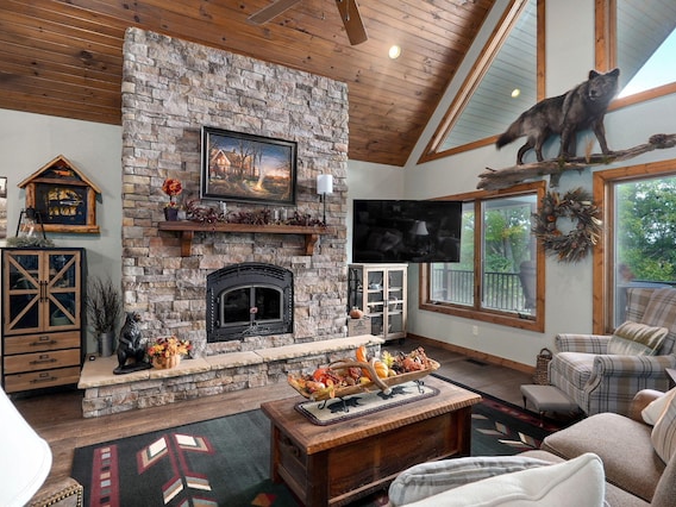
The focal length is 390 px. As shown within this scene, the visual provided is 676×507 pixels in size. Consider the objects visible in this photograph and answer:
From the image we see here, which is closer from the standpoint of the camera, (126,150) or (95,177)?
(126,150)

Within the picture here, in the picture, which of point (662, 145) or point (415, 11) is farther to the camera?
point (415, 11)

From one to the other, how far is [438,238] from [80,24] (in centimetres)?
432

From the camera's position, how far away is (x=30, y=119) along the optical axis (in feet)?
13.2

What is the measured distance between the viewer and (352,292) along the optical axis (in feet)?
18.4

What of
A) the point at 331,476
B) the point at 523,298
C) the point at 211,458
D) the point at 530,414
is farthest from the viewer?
the point at 523,298

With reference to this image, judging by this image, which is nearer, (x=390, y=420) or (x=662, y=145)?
(x=390, y=420)

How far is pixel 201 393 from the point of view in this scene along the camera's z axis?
11.9 feet

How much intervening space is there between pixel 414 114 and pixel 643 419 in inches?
184

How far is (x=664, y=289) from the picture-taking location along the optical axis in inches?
124

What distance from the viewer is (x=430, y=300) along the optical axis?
5.99 m

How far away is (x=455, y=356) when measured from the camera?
513 cm

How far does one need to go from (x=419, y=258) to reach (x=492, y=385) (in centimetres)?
169

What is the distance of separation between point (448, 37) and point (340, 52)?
1.43 metres

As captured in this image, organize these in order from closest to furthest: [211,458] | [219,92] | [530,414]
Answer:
[211,458] → [530,414] → [219,92]

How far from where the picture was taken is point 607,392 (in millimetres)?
2689

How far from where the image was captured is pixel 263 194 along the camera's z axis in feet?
13.9

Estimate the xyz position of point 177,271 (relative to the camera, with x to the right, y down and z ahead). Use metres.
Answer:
(-1.57, 0.18, 3.80)

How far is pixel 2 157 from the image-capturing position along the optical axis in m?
3.90

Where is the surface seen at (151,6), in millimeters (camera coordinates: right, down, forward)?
(-1687, -2239, 3503)

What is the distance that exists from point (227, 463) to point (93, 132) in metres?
3.79

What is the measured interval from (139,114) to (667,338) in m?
4.76

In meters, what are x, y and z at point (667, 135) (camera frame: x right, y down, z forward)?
(2.83, -1.02, 3.29)
